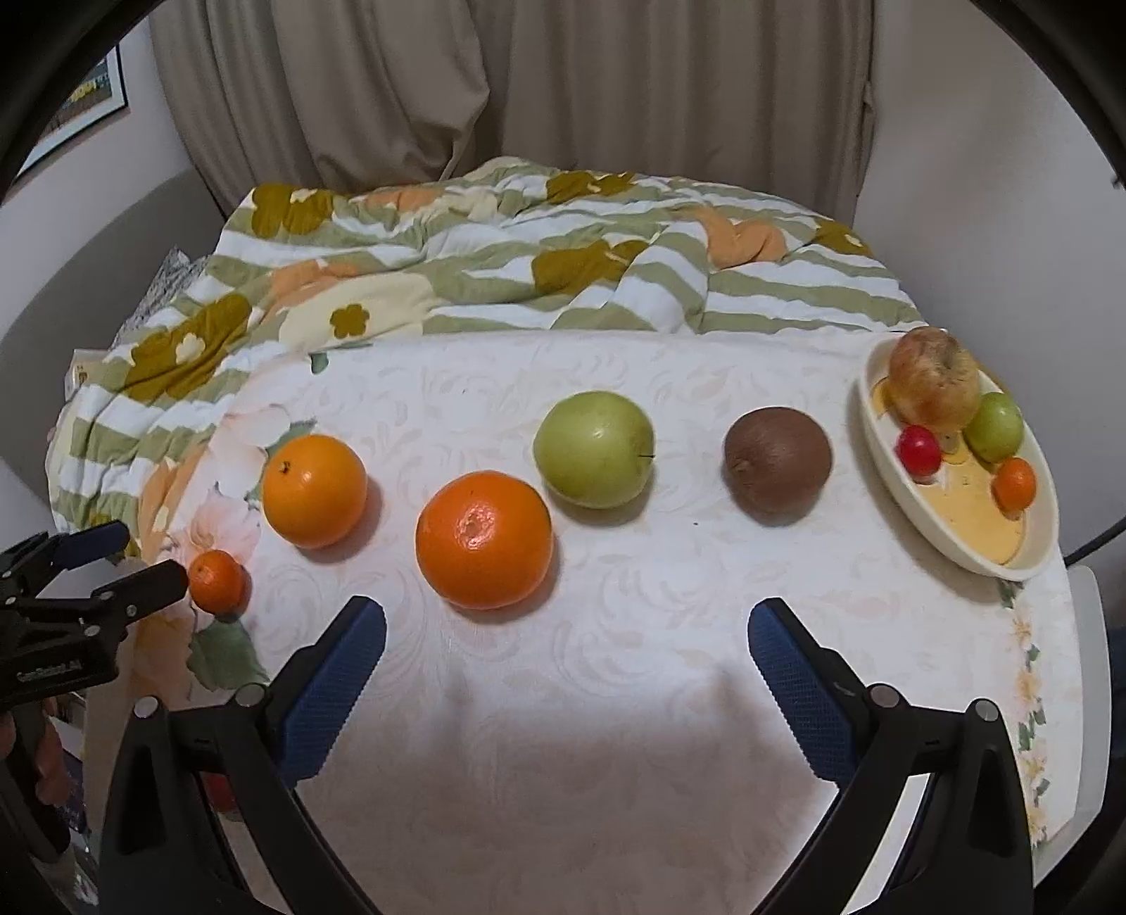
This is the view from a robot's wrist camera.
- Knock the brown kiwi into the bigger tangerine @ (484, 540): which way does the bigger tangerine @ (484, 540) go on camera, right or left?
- Left.
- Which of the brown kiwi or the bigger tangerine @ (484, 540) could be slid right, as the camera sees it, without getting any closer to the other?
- The brown kiwi.
